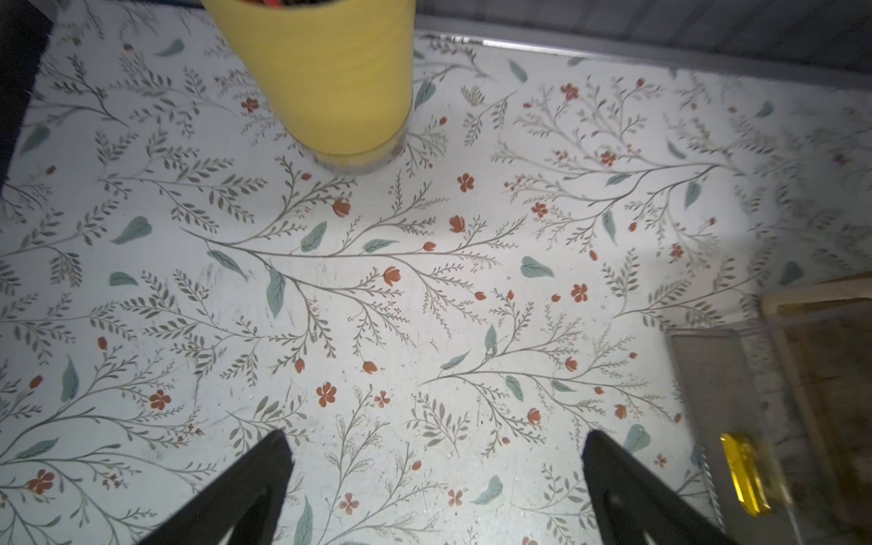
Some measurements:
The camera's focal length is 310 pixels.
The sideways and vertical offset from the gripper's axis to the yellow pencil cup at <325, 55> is 5.3 centimetres to the left and 10.9 centimetres up.
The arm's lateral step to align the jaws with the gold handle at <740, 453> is 21.3 centimetres to the right.
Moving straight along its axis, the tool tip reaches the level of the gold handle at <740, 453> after 7.4 centimetres.
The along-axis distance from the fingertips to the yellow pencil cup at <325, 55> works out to 11.4 centimetres.
